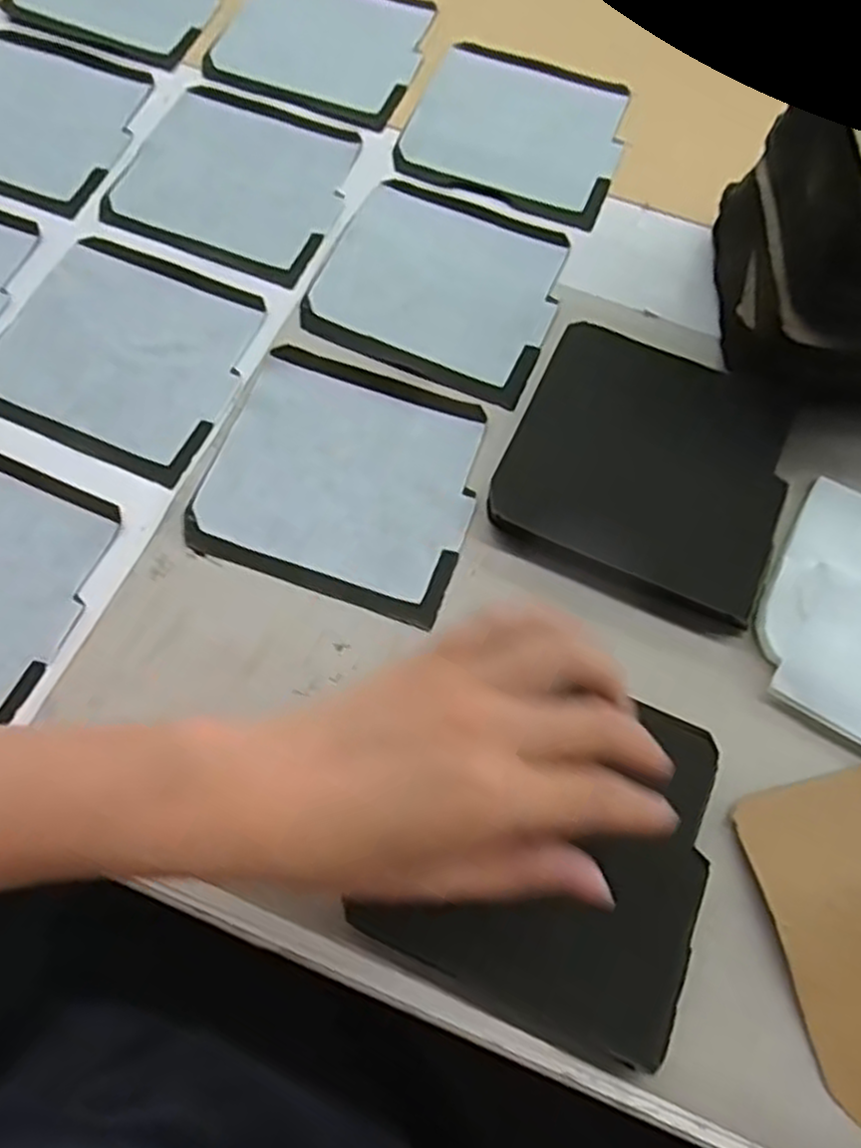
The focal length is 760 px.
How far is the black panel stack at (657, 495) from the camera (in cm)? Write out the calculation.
Endpoints: (520, 419), (777, 523)
Physical size ≈ 14.3 cm
Size in pixels = √((777 − 520)² + (523 − 419)²) = 277 px
Depth = focal length × physical size ÷ size in pixels = 760 × 14.3 ÷ 277 = 39.2 cm
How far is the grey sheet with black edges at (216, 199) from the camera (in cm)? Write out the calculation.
Endpoints: (140, 147), (337, 218)
Physical size ≈ 13.0 cm
Size in pixels = √((337 − 140)² + (218 − 147)²) = 209 px
Depth = focal length × physical size ÷ size in pixels = 760 × 13.0 ÷ 209 = 47.3 cm
